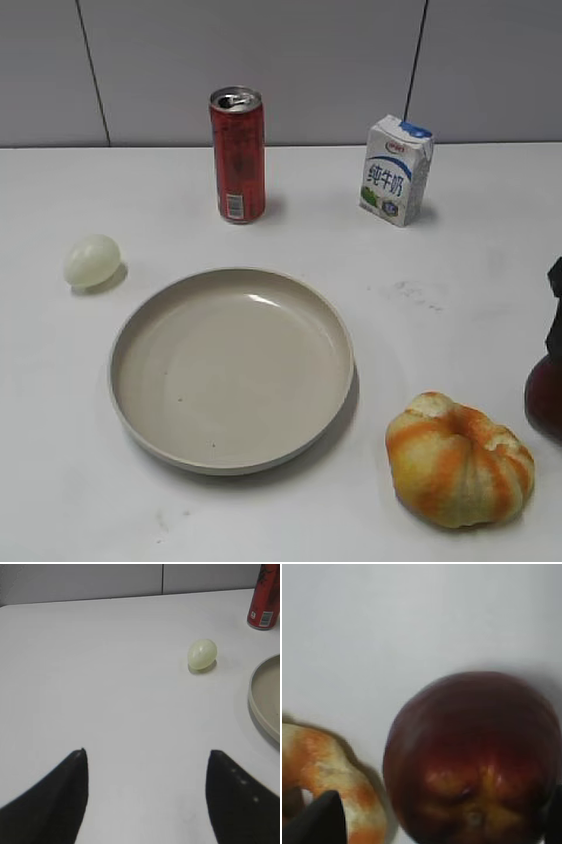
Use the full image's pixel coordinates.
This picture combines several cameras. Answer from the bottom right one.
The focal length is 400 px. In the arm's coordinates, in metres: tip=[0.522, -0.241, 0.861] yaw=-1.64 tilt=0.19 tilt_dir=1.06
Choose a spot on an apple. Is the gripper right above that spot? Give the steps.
Apple: at (474, 767)
Going straight down, the gripper lands at: (448, 816)
Offset right in the image ≈ 0.007 m
Offset up in the image ≈ 0.016 m
Image right, in the arm's axes = (cos(yaw), sin(yaw)) = (cos(-1.64), sin(-1.64)) = (-0.069, -0.998)
Image up, in the arm's axes = (-sin(yaw), cos(yaw)) = (0.998, -0.069)
Move = offset right × image right + offset up × image up = 0.007 × (-0.069, -0.998) + 0.016 × (0.998, -0.069) = (0.015, -0.008) m
Goal = tip + move = (0.522, -0.241) + (0.015, -0.008) = (0.537, -0.249) m
Distance to move = √(0.015² + (-0.008)²) = 0.017 m
Lined up (within 0.02 m)? 0.017 < 0.02, so yes
